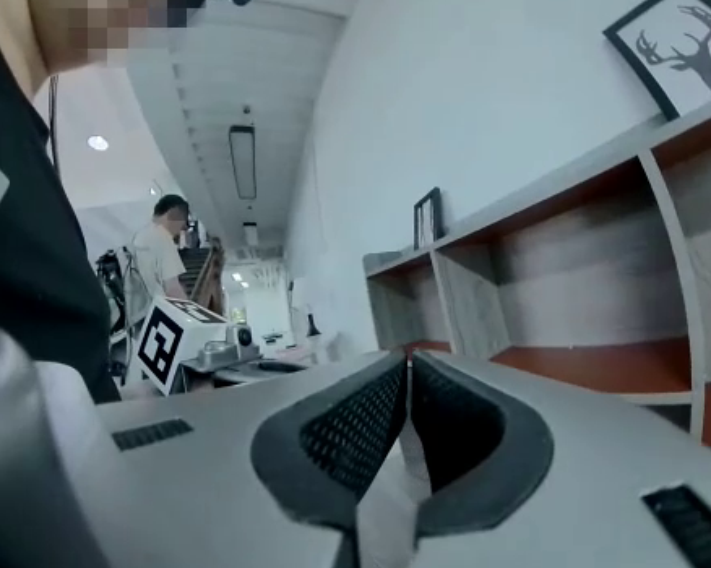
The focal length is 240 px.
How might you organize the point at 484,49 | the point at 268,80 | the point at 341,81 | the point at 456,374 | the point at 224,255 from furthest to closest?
the point at 224,255 → the point at 268,80 → the point at 341,81 → the point at 484,49 → the point at 456,374

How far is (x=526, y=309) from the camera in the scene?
0.356 metres

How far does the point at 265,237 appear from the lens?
4.226 meters

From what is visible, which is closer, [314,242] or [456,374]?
[456,374]

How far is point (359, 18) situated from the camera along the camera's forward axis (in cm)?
80.4

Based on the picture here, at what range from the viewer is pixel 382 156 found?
75.2 cm

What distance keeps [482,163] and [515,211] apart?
0.226m

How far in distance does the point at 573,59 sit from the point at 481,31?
23.5cm

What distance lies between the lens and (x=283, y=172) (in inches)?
111.51

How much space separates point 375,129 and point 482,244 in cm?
63.2

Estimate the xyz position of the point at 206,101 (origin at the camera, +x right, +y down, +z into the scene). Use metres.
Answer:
(-1.303, -1.390, 1.584)

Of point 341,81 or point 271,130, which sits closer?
point 341,81

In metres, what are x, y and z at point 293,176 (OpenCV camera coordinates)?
(-0.830, -1.322, 2.926)

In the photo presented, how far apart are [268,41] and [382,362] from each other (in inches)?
78.32

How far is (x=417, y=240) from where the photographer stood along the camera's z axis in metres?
0.583

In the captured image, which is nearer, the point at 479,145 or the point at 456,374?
the point at 456,374

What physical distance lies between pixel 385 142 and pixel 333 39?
1253 millimetres

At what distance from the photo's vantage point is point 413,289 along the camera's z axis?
688mm

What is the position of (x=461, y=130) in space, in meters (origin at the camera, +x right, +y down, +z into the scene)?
(0.212, -0.316, 0.409)

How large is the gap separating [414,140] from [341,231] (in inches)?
29.15

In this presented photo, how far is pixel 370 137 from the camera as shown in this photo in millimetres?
817

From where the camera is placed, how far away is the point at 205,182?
9.196 feet

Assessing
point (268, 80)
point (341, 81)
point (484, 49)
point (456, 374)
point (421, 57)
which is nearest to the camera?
point (456, 374)
